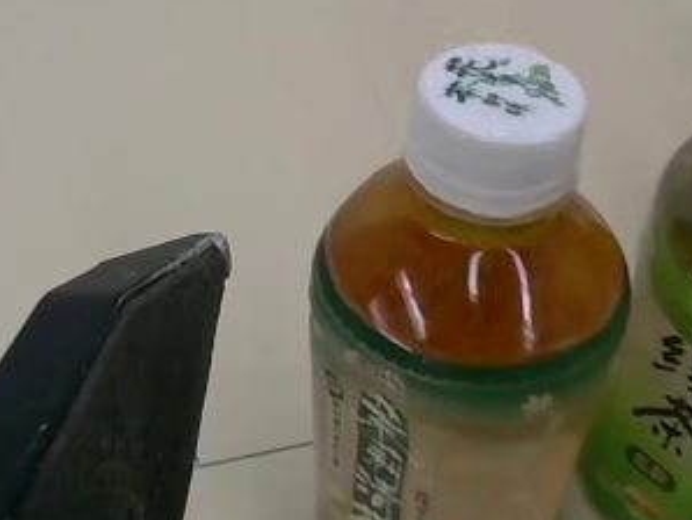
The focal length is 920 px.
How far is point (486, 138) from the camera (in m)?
0.150
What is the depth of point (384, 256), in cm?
17.0
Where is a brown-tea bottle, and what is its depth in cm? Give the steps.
Pixel: (467, 337)
Opposite edges: (311, 286), (602, 383)
Size in pixels = √((602 − 311)² + (383 − 286)²) = 307 px
True size ≈ 5.9 cm
Depth = focal length × true size ÷ size in pixels = 920 × 5.9 ÷ 307 = 17.7 cm
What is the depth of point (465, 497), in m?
0.187
